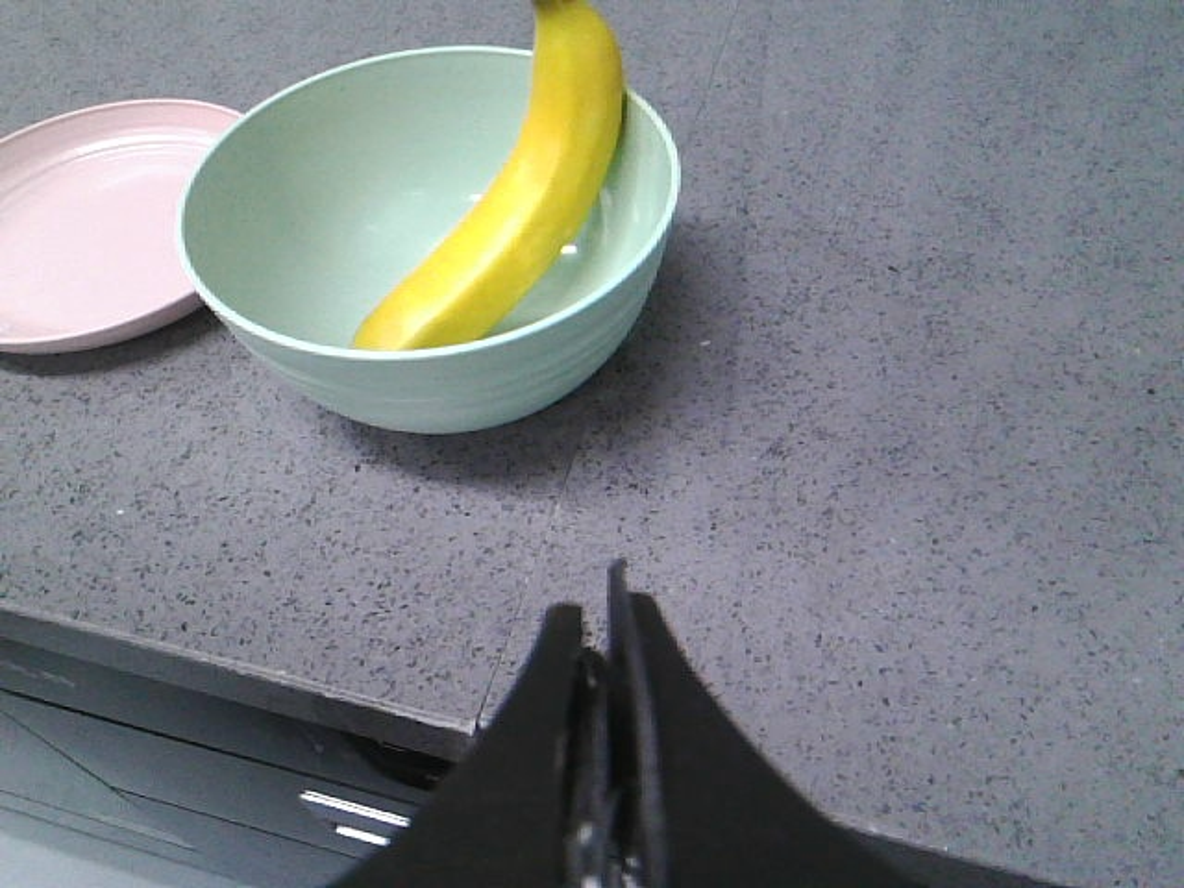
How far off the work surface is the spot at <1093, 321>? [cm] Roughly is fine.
0 centimetres

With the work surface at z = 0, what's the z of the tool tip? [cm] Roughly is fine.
20 centimetres

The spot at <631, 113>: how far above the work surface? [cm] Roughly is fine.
9 centimetres

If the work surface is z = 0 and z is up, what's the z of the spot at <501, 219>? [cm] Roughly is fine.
7 centimetres

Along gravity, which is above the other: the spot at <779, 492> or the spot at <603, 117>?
The spot at <603, 117>

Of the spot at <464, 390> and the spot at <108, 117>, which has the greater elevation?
The spot at <464, 390>

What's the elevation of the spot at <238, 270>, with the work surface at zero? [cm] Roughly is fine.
7 centimetres

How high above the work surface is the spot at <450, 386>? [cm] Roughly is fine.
8 centimetres

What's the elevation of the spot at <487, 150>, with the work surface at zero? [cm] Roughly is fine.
5 centimetres

